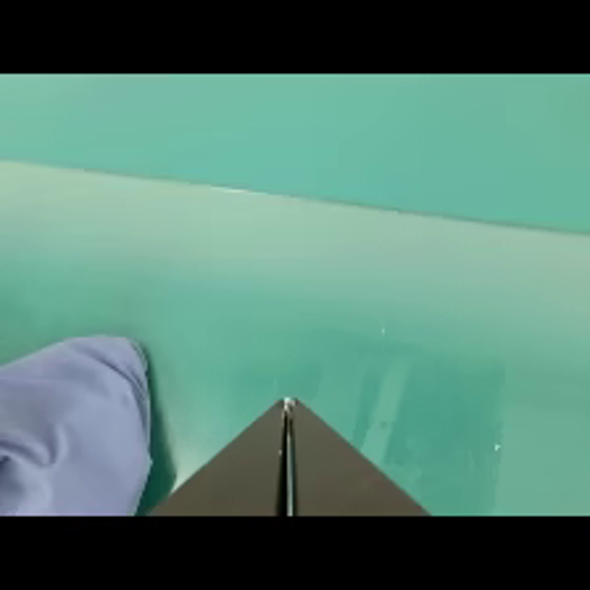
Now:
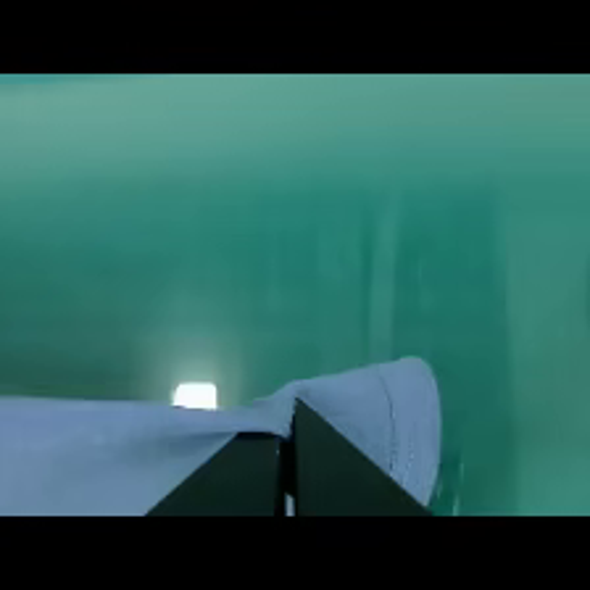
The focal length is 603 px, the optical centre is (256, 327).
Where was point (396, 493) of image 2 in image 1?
on the gripper
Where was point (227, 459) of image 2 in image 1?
on the gripper
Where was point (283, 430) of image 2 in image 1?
on the gripper
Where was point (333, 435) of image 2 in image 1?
on the gripper
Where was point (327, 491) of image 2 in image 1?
on the gripper
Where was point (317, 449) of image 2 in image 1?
on the gripper
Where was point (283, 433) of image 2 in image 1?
on the gripper
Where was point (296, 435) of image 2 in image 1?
on the gripper
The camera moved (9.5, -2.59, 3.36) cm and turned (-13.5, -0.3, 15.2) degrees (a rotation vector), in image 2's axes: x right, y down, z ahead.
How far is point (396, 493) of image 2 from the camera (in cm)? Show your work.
In image 1: it moves with the camera, so can't triangulate
Depth ~ 11.1 cm
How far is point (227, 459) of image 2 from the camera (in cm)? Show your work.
In image 1: it moves with the camera, so can't triangulate
Depth ~ 12.7 cm
